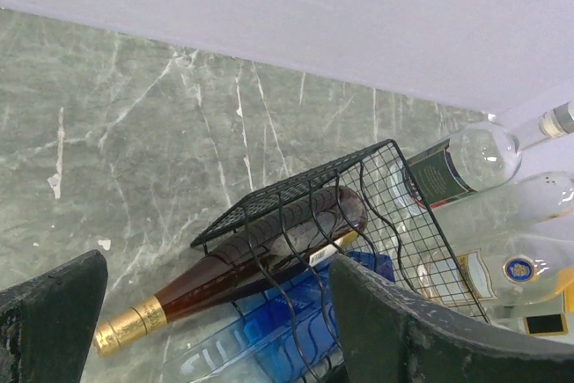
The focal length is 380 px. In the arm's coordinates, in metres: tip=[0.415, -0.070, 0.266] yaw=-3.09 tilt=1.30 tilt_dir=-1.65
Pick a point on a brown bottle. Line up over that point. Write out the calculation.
Brown bottle: pixel (225, 277)
Going straight down, the gripper lands at: (120, 315)
Gap right in the image ≈ 0.091 m
Gap up in the image ≈ 0.038 m
Image right, in the arm's axes = (cos(yaw), sin(yaw)) = (cos(-3.09), sin(-3.09)) = (-0.999, -0.052)
Image up, in the arm's axes = (-sin(yaw), cos(yaw)) = (0.052, -0.999)
Move = gap right * image right + gap up * image up = 0.091 * (-0.999, -0.052) + 0.038 * (0.052, -0.999) = (-0.089, -0.043) m
Target = tip + move = (0.415, -0.070) + (-0.089, -0.043) = (0.326, -0.113) m
Distance to move = sqrt((-0.089)^2 + (-0.043)^2) = 0.099 m
Lined up already (within 0.02 m)? 0.099 >= 0.02, so no
